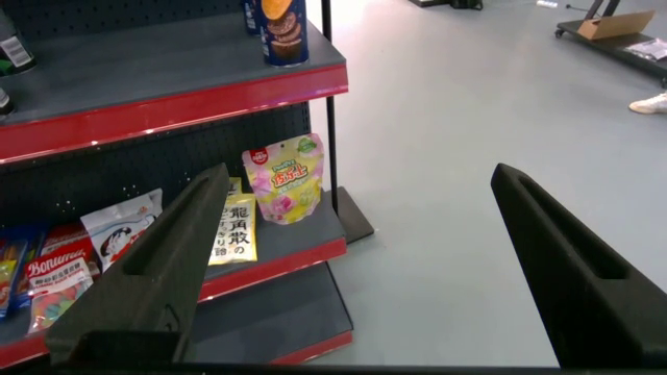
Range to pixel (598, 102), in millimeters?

approx. 2168 mm

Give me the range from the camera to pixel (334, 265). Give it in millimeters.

approx. 1308 mm

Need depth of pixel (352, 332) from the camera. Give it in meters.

approx. 1.134 m

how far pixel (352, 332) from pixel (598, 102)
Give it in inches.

approx. 85.1 in

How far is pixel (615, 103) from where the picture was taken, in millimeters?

approx. 2165 mm

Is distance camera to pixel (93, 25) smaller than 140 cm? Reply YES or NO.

YES

